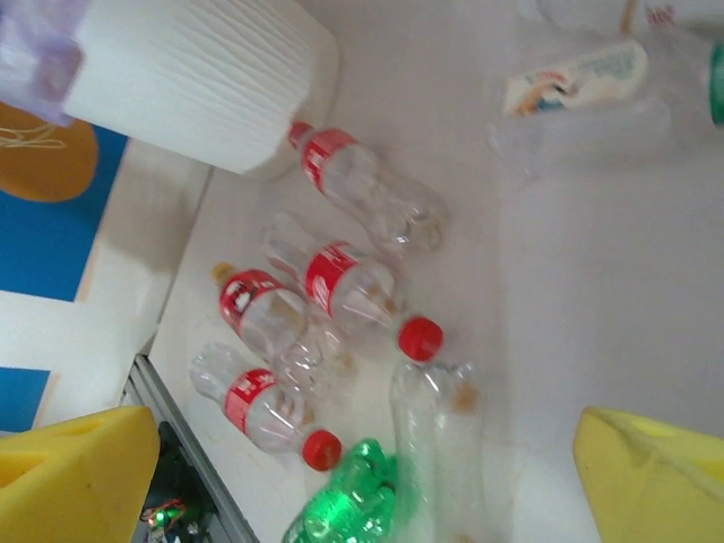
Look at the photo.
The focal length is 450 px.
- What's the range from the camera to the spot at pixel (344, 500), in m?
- 0.300 m
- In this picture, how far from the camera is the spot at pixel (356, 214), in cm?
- 39.2 cm
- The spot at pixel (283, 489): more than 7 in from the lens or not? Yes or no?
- yes
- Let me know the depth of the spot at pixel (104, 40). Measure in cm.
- 37.1 cm
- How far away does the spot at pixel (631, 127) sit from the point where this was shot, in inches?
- 10.8 in
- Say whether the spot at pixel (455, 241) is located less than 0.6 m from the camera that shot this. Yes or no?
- yes
